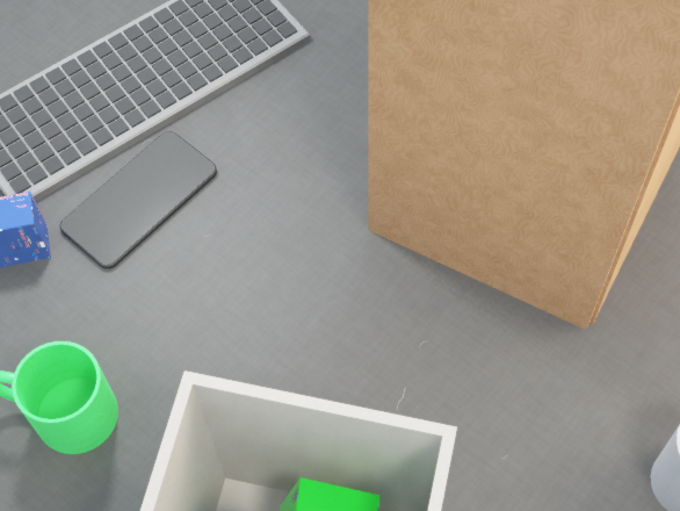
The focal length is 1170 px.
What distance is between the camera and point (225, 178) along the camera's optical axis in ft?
3.888

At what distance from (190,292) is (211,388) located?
0.295m

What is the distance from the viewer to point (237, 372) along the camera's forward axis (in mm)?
1083

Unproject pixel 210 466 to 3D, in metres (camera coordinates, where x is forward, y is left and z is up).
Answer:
(0.958, 0.106, -0.173)

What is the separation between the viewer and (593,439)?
41.09 inches

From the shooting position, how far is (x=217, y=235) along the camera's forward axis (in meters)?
1.154

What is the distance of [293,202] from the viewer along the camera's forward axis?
1.170 m

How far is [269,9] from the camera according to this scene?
1.266m

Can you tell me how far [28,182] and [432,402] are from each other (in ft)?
1.493

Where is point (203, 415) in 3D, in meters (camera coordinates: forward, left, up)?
(0.896, 0.104, -0.122)

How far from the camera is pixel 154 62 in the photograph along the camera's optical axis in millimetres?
1239

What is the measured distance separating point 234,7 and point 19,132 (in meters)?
0.267

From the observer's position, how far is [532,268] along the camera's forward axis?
3.458ft

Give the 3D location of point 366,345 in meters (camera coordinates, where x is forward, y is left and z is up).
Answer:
(1.093, -0.024, -0.084)

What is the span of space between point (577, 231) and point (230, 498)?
14.87 inches

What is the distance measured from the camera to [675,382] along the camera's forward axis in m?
1.068
